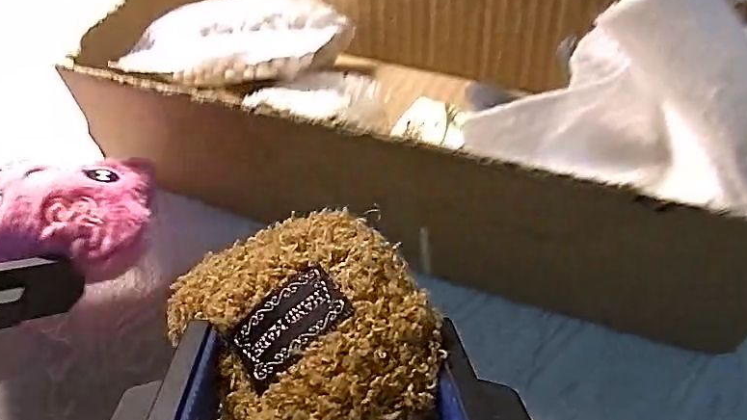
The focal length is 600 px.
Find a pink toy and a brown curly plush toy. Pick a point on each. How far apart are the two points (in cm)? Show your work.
Pink toy: pixel (87, 215), depth ≈ 16.6 cm
Brown curly plush toy: pixel (328, 372), depth ≈ 10.1 cm
Offset across the image ≈ 7.3 cm
Depth offset = 16.6 - 10.1 = 6.5 cm
Straight-line distance = sqrt(offset across the image^2 + depth offset^2) = sqrt(7.3^2 + 6.5^2) = 9.8 cm
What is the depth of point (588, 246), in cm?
14.7
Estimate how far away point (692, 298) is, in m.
0.142
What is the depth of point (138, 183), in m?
0.191
